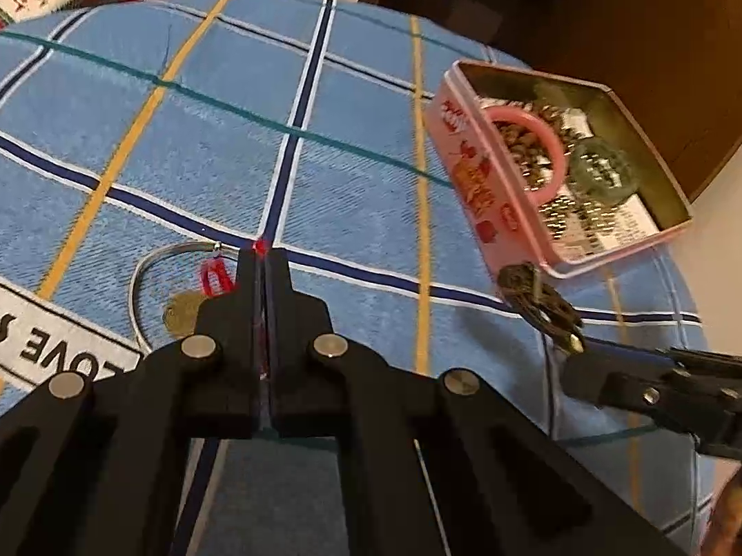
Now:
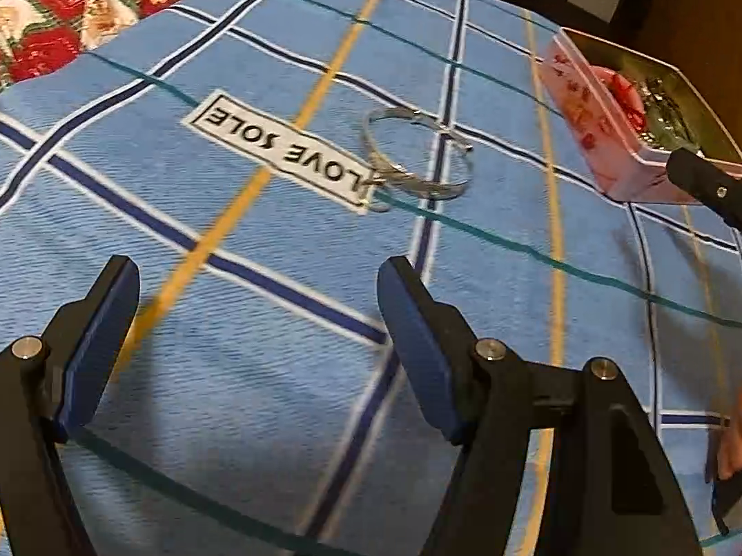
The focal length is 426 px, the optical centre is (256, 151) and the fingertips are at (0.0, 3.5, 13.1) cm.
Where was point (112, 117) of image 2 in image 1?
out of view
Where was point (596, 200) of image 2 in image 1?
[489, 329]
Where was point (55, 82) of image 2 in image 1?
out of view
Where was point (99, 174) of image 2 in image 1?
out of view
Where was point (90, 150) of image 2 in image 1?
out of view
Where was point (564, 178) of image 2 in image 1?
[444, 301]
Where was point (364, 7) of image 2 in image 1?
[175, 57]
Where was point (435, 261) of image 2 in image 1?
[216, 500]
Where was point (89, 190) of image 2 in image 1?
out of view
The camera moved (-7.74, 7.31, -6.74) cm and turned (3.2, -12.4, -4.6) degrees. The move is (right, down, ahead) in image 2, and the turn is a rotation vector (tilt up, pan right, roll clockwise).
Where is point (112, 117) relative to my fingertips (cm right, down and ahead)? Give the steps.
In image 1: out of view, so can't triangulate
Depth by eye ≈ 19.0 cm
Right of the camera ≈ -6.7 cm
Down from the camera ≈ -1.6 cm
Offset = (right, down, depth) − fingertips = (-6.7, -1.6, 19.0) − (0.0, 3.5, 13.1) = (-6.7, -5.1, 5.9) cm
Between the fingers? no
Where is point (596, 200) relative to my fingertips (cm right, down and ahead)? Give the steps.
In image 1: (489, 329)
Lens distortion: too large to triangulate
Depth by eye ≈ 20.9 cm
Right of the camera ≈ 22.0 cm
Down from the camera ≈ 3.1 cm
Offset = (right, down, depth) − fingertips = (22.0, 3.1, 20.9) − (0.0, 3.5, 13.1) = (22.0, -0.4, 7.8) cm
Between the fingers? no
